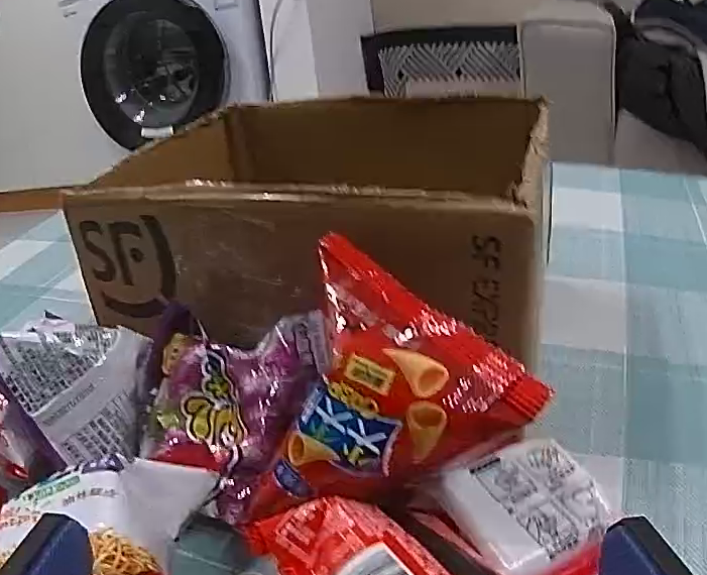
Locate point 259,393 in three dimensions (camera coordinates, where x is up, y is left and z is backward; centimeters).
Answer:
(-3.8, 3.4, -21.8)

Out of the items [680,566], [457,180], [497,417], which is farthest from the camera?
[457,180]

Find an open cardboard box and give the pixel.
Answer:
(316,220)

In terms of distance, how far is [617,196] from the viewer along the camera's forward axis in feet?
1.576

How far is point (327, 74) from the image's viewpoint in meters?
1.794

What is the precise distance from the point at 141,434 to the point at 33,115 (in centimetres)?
237.2

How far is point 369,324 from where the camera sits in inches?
7.04

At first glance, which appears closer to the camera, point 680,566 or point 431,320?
point 680,566

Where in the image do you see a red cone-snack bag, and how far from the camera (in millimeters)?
(396,391), 168 millimeters

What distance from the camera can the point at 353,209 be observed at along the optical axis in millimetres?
216

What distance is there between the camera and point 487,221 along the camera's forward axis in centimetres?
20.3

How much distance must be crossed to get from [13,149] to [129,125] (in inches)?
31.14

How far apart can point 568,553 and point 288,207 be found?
5.99 inches

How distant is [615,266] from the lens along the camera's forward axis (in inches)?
14.70

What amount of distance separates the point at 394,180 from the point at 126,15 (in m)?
1.720

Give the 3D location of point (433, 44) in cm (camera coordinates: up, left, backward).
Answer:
(89.5, -29.1, -214.3)

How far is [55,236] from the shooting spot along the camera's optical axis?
0.550 meters

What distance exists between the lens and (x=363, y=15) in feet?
6.994

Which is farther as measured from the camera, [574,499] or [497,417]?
[574,499]
